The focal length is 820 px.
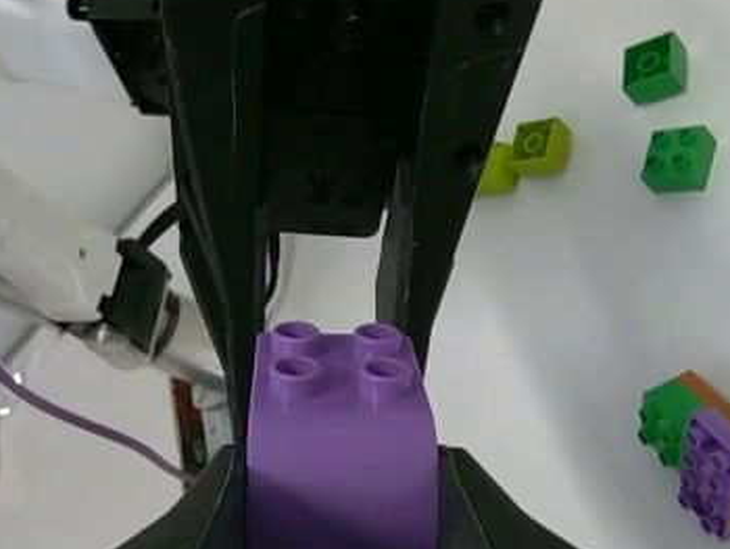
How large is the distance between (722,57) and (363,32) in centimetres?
37.4

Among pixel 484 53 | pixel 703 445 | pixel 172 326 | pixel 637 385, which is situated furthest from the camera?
pixel 172 326

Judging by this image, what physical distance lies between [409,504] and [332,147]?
0.12 meters

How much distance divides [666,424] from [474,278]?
204 millimetres

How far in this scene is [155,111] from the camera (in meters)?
0.34

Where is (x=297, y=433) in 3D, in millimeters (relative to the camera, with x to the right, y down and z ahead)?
(-11, 26, 132)

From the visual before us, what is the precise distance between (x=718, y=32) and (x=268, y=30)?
398 mm

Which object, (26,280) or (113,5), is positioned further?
(26,280)

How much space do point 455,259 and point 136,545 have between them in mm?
497

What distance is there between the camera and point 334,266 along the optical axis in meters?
0.68

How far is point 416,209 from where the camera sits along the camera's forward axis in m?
0.20

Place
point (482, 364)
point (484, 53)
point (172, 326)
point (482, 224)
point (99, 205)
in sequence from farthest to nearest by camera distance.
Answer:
point (99, 205)
point (172, 326)
point (482, 224)
point (482, 364)
point (484, 53)

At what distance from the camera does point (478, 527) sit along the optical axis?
10.0 centimetres

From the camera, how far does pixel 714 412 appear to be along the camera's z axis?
1.193ft

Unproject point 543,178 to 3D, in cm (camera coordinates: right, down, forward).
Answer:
(11.9, -6.3, 55.7)

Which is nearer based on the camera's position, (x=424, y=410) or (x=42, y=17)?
(x=424, y=410)

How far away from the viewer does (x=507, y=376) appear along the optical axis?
0.51m

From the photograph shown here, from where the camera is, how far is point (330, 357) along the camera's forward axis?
6.09 inches

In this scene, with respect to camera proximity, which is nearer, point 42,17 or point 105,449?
point 42,17

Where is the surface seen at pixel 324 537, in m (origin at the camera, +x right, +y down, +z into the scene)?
(-0.007, 0.042, 0.129)

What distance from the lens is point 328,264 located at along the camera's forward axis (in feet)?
2.25

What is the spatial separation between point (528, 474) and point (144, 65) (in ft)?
0.99

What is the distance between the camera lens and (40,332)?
1.04 metres
